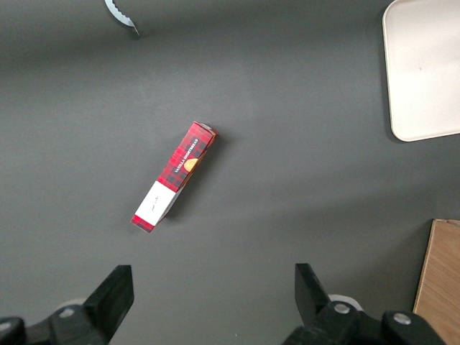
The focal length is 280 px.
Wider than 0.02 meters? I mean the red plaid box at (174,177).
yes
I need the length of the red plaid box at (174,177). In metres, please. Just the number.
0.209
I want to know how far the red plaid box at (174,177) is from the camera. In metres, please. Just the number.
0.463
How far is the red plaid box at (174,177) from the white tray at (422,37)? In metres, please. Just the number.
0.515
